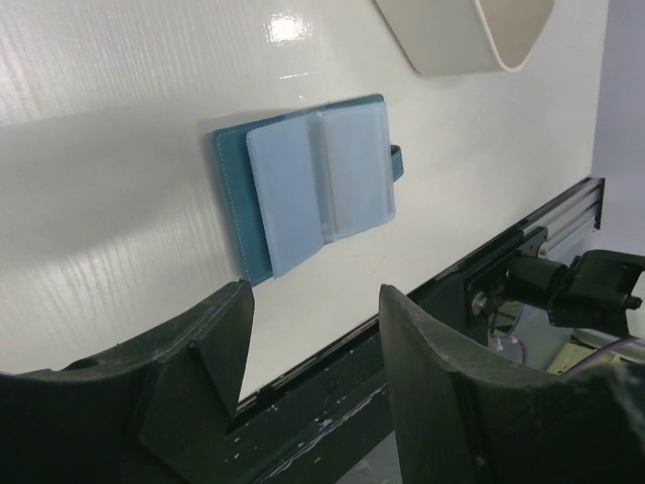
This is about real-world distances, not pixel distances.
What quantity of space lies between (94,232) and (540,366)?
2.359 feet

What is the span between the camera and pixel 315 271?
0.316 m

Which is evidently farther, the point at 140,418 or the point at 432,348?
the point at 432,348

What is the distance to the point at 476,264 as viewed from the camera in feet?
1.538

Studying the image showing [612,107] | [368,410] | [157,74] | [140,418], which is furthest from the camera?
[612,107]

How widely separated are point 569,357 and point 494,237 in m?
0.391

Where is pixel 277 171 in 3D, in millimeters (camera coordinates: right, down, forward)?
(-31, -46, 248)

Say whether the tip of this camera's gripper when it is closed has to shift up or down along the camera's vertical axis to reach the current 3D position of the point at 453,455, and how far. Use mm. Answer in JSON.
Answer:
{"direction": "down", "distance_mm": 19}

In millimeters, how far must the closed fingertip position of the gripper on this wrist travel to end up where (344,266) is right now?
186

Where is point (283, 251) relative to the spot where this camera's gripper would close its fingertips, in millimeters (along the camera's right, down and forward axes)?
(-24, -12, 113)

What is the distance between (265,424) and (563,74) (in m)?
0.544

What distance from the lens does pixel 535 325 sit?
24.64 inches

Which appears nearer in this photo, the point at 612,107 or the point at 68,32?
the point at 68,32

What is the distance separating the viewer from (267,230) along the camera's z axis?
0.813 feet

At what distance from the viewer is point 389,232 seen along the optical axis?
1.185 feet

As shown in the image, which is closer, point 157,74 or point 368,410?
point 157,74

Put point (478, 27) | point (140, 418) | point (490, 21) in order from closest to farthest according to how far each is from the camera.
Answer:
point (140, 418)
point (478, 27)
point (490, 21)

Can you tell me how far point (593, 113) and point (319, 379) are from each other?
57.3 centimetres

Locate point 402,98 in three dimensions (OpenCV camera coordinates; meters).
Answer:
(0.064, -0.125, 0.334)

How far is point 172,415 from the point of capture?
0.074m

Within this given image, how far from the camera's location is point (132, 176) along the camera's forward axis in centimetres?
21.8

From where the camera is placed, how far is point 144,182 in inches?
8.75

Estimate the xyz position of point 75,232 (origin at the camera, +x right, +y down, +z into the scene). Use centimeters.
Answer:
(-13.3, -0.7, 20.6)

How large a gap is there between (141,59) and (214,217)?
0.315 feet

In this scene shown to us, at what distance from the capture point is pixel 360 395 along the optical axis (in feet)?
1.268

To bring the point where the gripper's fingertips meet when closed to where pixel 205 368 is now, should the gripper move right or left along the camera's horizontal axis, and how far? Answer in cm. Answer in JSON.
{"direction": "left", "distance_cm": 2.4}

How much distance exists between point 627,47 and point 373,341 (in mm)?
581
